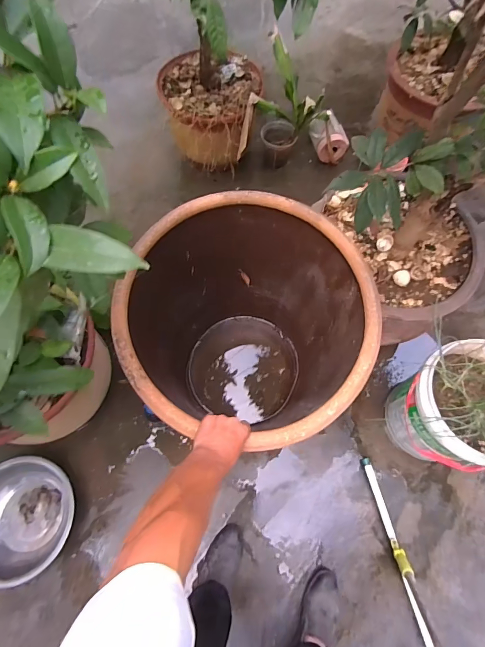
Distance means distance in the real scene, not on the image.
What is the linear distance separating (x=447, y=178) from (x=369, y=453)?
0.84 m

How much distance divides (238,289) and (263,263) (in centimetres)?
14.3

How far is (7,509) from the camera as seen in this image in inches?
43.26

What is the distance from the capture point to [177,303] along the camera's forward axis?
1001 millimetres

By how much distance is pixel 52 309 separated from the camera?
0.88 m

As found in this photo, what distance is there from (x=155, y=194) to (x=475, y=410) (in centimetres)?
150.3

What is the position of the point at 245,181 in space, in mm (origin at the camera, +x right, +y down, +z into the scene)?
(13, -661, 1684)

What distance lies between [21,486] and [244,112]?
1456 mm

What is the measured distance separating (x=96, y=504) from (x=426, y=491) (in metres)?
1.04

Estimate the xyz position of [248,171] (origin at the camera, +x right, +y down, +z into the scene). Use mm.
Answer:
(29, -693, 1649)

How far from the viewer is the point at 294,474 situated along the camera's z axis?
1155 millimetres

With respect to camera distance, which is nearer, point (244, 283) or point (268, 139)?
point (244, 283)

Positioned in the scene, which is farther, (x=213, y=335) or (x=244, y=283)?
(x=213, y=335)

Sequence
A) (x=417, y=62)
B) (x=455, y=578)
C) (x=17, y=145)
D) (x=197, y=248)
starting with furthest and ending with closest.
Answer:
1. (x=417, y=62)
2. (x=455, y=578)
3. (x=197, y=248)
4. (x=17, y=145)

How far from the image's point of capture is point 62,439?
110.9 centimetres

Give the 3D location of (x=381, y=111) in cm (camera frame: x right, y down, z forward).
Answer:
(57.7, -87.6, 149.3)

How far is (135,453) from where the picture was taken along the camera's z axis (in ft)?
4.01

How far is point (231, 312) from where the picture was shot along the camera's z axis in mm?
1188

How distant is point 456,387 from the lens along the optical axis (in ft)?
3.24

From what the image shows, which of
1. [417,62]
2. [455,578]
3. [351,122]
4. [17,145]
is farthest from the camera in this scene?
[351,122]

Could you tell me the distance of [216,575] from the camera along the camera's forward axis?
1.00 m

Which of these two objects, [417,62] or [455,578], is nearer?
[455,578]

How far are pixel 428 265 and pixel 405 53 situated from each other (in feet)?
3.02
